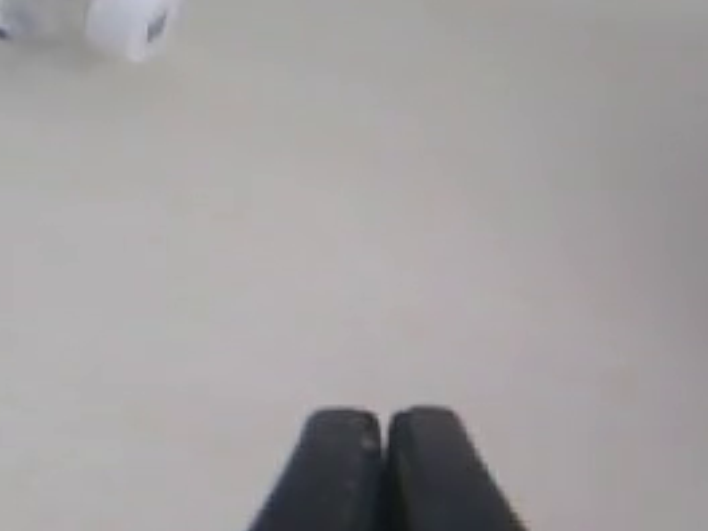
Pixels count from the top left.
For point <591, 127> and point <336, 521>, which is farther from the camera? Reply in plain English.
The more distant is point <591, 127>.
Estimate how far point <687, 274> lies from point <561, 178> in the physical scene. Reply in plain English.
54 millimetres or so.
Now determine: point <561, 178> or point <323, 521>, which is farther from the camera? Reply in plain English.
My answer is point <561, 178>.
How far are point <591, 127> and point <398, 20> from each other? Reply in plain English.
Straight line: 81 millimetres.
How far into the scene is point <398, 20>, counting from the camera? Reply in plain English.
482 millimetres.
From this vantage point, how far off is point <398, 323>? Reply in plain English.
It's about 430 millimetres away.
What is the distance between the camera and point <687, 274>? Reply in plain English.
It's about 450 millimetres away.
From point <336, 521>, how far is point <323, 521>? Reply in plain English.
Best guess: 1 millimetre.
